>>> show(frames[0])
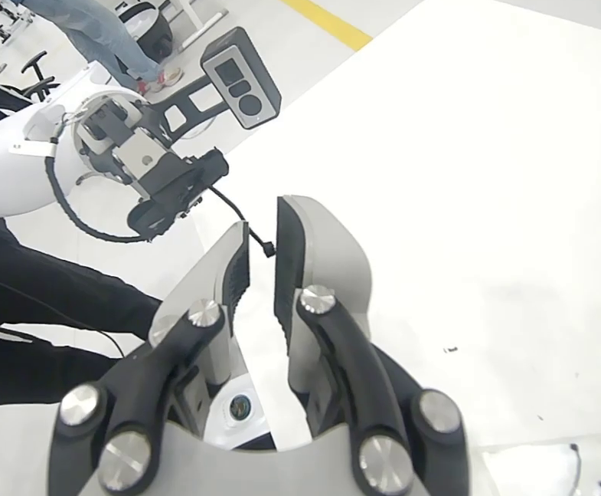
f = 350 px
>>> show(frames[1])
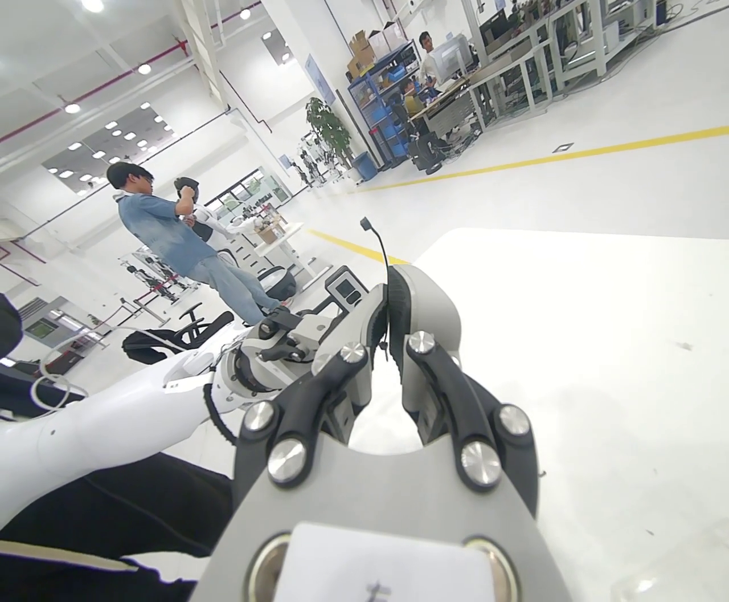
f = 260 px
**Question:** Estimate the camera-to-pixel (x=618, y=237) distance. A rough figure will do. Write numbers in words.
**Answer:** forty-two centimetres

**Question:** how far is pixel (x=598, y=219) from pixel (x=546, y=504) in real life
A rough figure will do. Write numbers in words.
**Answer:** one hundred sixty-one centimetres

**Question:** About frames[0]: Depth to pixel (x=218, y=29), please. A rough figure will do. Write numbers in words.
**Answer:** two hundred thirty-one centimetres

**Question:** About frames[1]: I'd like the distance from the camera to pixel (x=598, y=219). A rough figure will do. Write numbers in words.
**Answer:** one hundred thirty-eight centimetres

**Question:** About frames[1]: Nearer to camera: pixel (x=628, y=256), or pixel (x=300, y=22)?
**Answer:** pixel (x=628, y=256)

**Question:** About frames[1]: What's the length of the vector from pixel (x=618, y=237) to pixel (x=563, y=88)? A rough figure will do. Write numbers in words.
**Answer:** three hundred eighty-one centimetres

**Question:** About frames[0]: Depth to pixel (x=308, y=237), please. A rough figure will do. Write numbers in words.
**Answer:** ten centimetres

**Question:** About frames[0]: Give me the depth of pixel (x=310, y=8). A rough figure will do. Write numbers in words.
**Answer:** one hundred ninety-six centimetres

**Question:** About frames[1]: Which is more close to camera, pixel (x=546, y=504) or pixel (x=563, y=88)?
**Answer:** pixel (x=546, y=504)

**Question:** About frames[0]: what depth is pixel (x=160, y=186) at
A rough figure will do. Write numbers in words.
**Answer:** seventeen centimetres

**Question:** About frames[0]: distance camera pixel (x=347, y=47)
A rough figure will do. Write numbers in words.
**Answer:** one hundred sixty-six centimetres

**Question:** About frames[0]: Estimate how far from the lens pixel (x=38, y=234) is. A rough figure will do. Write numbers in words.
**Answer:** two hundred fourteen centimetres

